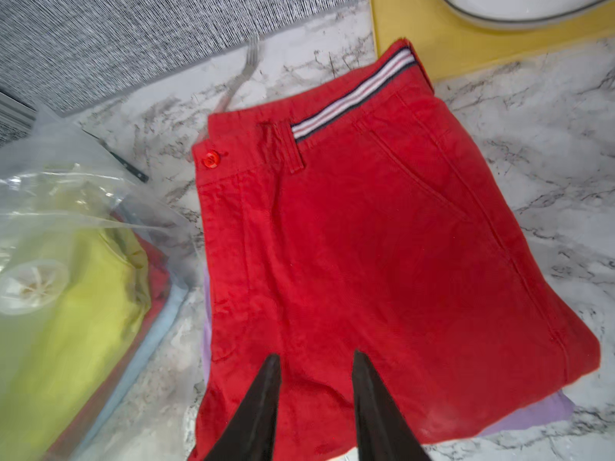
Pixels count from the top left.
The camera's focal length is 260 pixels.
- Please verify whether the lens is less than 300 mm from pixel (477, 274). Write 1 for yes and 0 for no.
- 1
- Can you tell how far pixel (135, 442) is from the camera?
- 323 mm.
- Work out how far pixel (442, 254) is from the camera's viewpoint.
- 187 mm.
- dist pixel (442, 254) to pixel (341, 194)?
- 90 mm.
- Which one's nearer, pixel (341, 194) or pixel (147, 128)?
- Pixel (341, 194).
